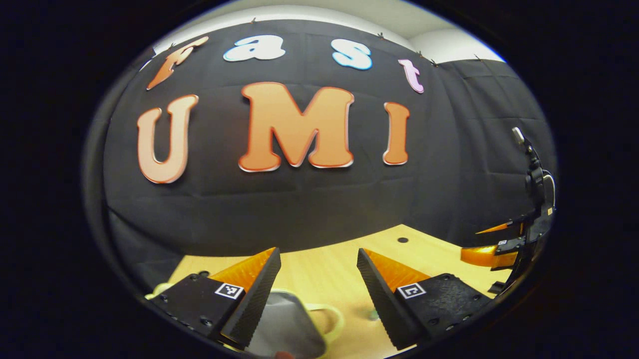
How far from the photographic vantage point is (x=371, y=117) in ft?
1.79

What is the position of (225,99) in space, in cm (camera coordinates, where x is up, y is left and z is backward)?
(29.4, 28.9, -37.1)

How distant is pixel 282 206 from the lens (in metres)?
0.52

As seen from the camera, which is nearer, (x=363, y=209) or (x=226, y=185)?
(x=226, y=185)

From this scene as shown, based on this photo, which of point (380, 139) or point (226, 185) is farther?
point (380, 139)

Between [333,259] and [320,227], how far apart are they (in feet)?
0.52

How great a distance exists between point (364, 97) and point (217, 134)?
1.768ft

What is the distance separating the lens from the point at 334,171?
554 mm

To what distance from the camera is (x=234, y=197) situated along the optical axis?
0.46 meters

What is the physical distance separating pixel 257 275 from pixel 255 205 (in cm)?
43.4

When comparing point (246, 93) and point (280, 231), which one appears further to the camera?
point (280, 231)

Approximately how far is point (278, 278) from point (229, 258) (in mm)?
237

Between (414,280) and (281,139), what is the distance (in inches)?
19.04

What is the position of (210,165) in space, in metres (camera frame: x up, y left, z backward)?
(0.059, 0.331, -0.407)

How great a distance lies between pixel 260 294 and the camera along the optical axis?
77 millimetres

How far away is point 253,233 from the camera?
514mm

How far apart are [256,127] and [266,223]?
1.179 ft

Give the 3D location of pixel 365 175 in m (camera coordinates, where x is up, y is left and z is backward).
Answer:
(0.033, -0.180, -0.601)

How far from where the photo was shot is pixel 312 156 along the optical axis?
0.51 metres

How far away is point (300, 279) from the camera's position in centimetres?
43.7

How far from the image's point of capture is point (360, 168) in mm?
586
